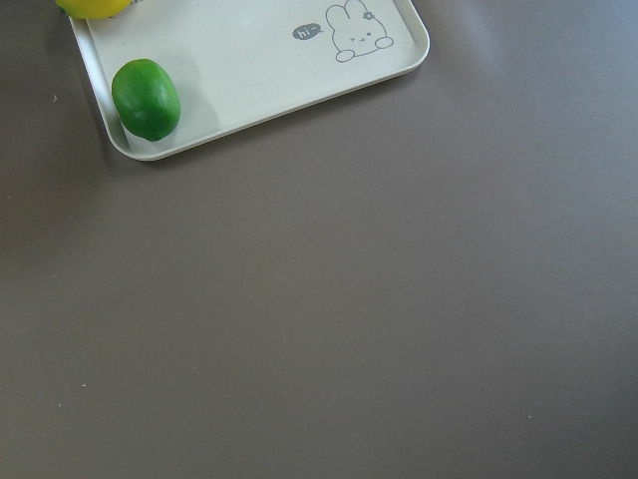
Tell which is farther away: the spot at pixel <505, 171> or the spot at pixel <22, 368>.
the spot at pixel <505, 171>
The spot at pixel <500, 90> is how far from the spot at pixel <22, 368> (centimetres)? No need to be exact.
48 cm
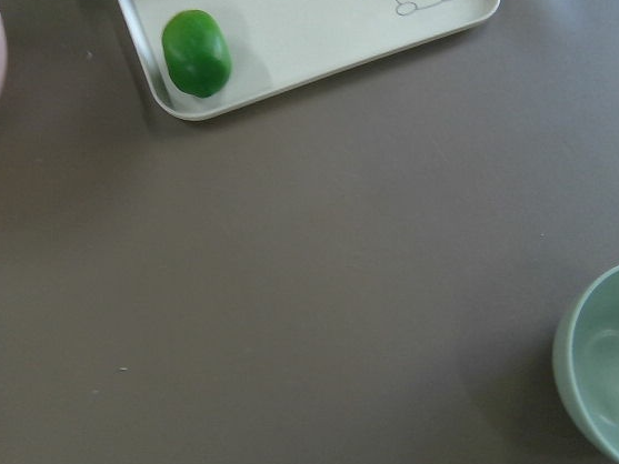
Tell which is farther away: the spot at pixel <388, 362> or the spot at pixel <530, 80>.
the spot at pixel <530, 80>
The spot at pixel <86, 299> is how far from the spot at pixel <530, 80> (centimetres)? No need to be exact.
36 cm
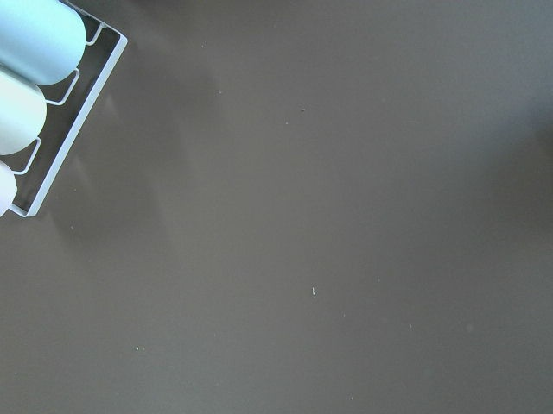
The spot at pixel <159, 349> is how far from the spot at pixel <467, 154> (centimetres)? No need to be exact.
39 cm
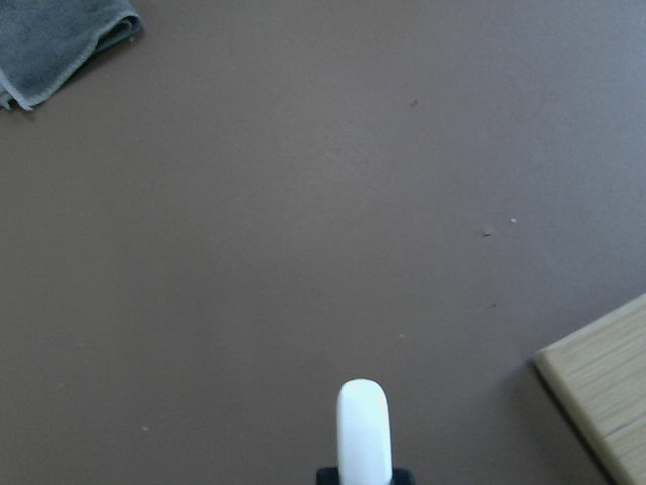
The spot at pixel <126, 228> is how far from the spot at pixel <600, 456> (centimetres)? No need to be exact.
27 cm
